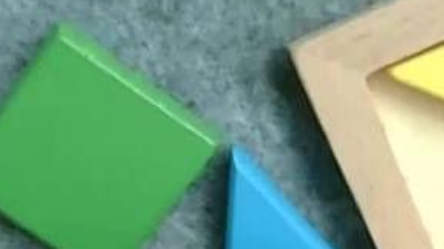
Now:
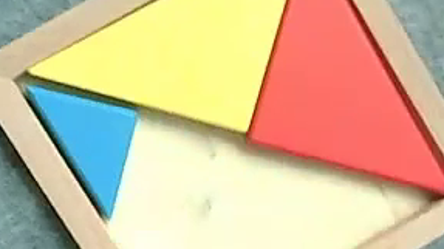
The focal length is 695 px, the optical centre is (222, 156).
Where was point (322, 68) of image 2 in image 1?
out of view
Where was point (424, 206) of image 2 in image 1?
out of view
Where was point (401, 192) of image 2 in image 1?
out of view
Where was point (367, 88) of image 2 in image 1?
out of view
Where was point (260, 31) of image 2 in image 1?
out of view
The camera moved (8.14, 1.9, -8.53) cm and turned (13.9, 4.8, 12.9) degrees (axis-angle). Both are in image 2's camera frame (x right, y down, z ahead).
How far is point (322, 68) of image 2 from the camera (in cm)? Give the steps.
In image 1: out of view, so can't triangulate
Depth: about 21.4 cm
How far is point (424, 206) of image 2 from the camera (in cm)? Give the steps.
In image 1: out of view, so can't triangulate
Depth: about 22.4 cm
